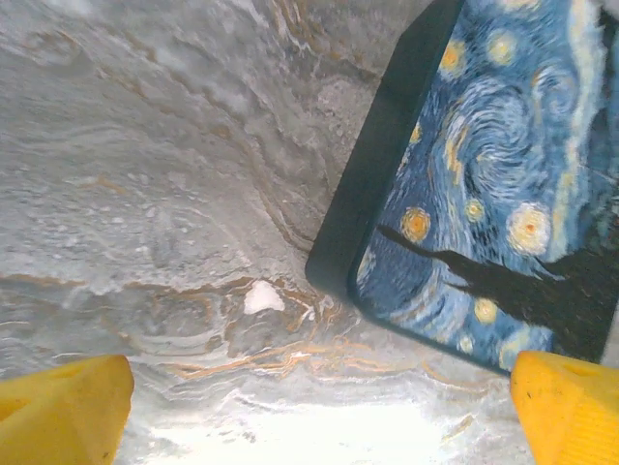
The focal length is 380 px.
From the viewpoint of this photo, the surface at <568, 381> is 73 mm away.
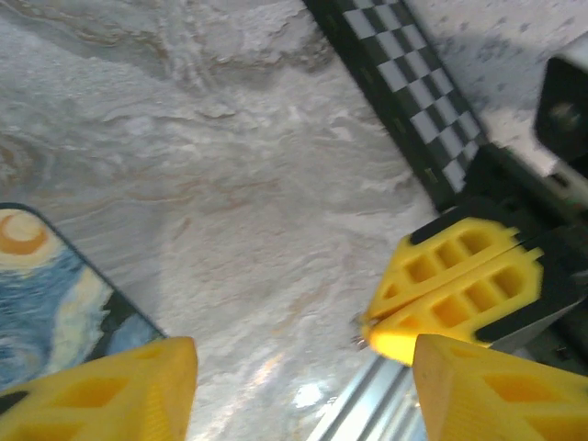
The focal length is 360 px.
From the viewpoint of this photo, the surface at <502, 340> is 120 mm away.
